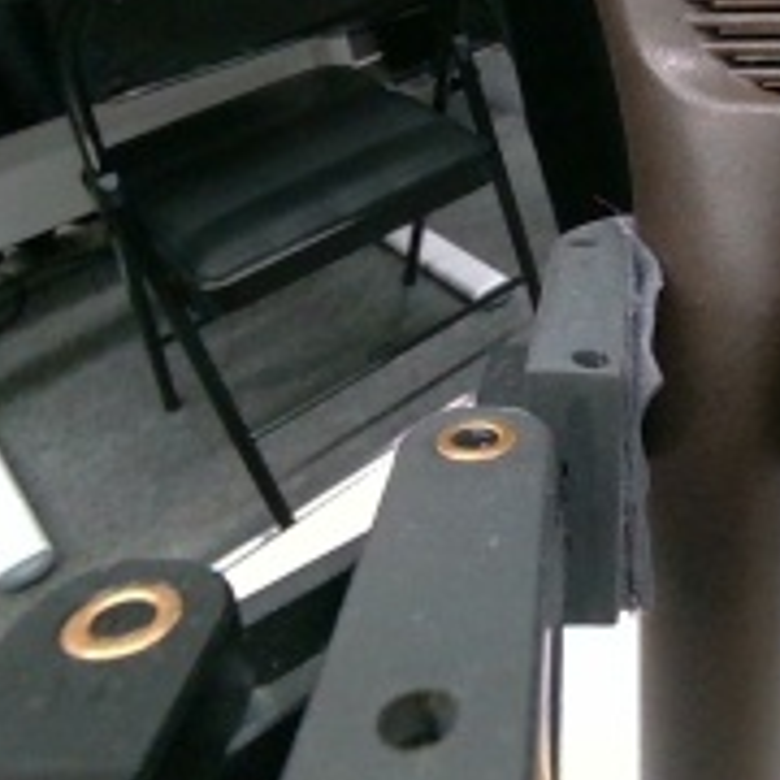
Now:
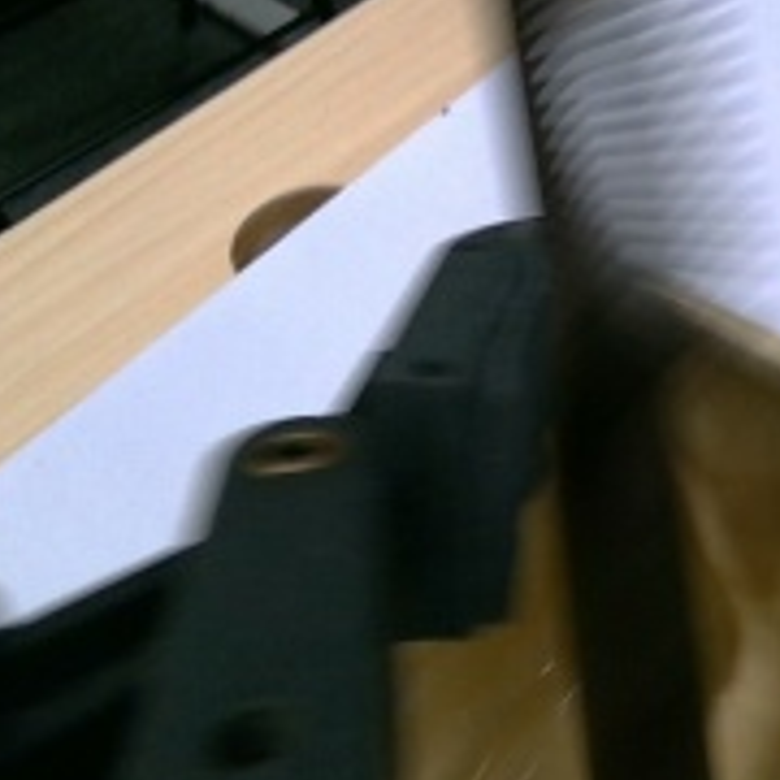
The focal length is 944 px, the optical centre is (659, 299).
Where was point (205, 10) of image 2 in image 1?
[425, 271]
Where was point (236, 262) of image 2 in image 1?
hidden
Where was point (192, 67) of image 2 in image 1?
[410, 320]
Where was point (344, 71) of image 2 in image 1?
hidden
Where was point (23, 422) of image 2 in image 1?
hidden
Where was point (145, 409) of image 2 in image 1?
hidden
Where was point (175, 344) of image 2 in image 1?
hidden
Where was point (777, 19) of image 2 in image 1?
out of view
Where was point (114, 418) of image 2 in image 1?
hidden
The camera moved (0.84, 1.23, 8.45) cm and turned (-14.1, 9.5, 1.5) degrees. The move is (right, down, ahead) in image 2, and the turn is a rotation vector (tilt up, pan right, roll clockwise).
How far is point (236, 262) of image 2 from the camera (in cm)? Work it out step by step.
In image 1: hidden, so can't triangulate
Depth ~ 30.7 cm
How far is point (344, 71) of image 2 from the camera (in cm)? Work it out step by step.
In image 1: hidden, so can't triangulate
Depth ~ 36.6 cm
